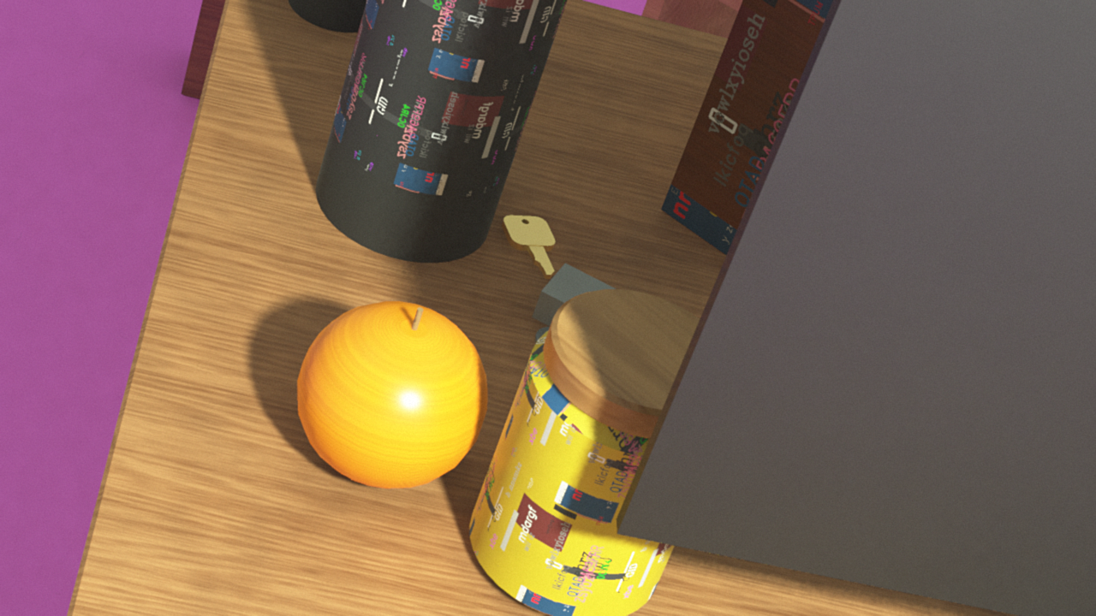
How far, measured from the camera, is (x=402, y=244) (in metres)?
1.109

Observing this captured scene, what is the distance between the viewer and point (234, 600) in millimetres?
911

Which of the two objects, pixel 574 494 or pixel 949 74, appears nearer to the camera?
pixel 949 74

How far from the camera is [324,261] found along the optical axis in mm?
1096

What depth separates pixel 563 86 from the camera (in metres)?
1.280

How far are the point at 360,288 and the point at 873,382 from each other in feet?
1.094

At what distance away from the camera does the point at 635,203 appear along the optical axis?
1211 millimetres

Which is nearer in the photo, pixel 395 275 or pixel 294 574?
pixel 294 574

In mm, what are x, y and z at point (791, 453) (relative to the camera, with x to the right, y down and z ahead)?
(88, 53, 845)

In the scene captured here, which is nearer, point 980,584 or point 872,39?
point 872,39

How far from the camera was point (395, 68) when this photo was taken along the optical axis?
1.059 metres

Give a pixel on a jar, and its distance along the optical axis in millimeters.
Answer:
(580, 457), 899 millimeters

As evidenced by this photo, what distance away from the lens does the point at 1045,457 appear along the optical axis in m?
0.848

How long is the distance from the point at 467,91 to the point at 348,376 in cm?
17.7

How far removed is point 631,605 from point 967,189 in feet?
0.865

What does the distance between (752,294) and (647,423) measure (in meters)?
0.105

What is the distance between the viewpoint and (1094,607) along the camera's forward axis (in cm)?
89.6

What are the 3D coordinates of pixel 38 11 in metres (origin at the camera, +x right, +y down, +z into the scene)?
(-0.586, -0.341, 2.682)
